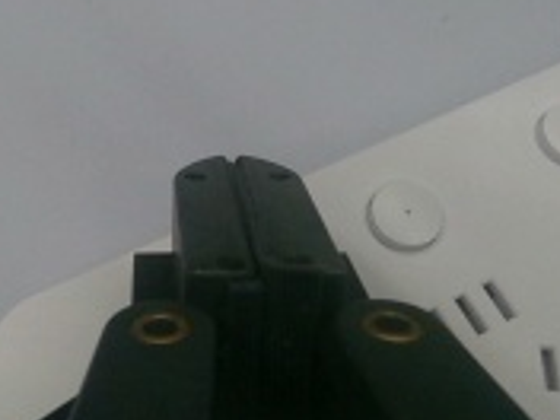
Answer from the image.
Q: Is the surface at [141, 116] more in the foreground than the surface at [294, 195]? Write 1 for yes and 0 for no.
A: 0
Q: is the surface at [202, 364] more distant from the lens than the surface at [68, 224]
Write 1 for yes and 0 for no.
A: 0
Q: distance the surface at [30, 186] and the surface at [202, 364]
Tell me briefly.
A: About 0.119 m, straight-line.
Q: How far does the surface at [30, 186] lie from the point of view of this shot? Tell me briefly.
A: Around 0.168 m.
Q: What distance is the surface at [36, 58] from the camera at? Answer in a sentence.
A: It's about 0.184 m away.
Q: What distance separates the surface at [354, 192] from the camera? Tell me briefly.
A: Somewhere near 0.144 m.
